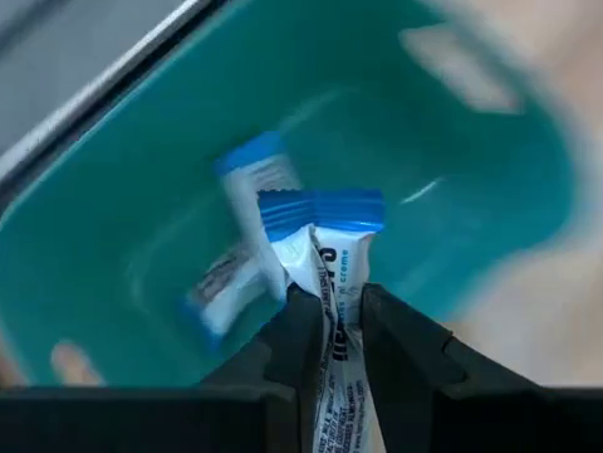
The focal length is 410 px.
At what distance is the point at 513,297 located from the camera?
203 millimetres

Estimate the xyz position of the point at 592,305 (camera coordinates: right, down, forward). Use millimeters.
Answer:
(144, 39, 198)

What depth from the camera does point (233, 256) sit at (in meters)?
0.214

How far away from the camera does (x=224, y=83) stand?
0.590 ft

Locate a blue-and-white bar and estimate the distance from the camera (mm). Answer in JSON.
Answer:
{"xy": [332, 269], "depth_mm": 103}

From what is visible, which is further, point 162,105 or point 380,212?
point 162,105

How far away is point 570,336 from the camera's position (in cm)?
19.7

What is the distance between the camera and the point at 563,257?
203 millimetres

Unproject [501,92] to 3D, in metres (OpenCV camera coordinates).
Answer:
(0.075, -0.050, 0.151)

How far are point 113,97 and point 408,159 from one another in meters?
0.176

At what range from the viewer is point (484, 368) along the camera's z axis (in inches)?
2.48

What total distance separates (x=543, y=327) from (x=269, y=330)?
0.178 m

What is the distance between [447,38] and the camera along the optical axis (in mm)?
155

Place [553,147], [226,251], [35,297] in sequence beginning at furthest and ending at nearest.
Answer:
[226,251], [35,297], [553,147]

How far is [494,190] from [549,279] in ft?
0.182

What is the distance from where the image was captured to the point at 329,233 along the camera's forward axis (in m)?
0.104

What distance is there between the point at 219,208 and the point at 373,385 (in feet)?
0.514

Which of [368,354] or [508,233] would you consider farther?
[508,233]

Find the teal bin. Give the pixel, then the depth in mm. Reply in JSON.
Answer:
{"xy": [489, 239], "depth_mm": 207}
